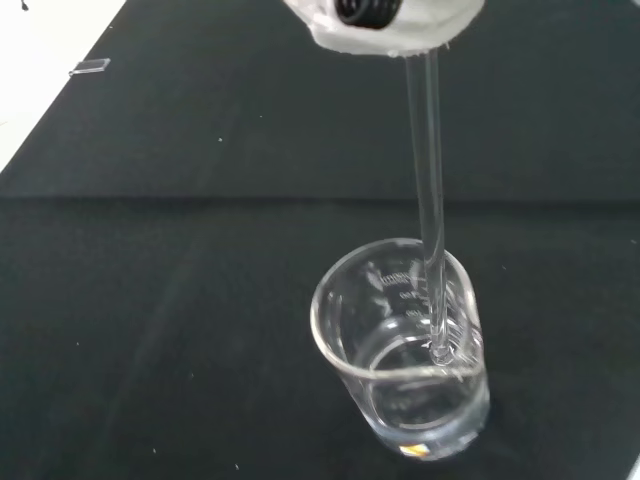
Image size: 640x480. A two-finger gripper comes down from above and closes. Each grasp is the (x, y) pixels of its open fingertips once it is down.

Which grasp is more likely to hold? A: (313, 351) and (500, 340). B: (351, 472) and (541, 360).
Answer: A

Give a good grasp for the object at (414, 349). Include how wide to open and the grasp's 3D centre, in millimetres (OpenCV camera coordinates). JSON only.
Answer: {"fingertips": [[305, 367], [497, 303]], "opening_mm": 90, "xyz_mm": [35, 42, 273]}

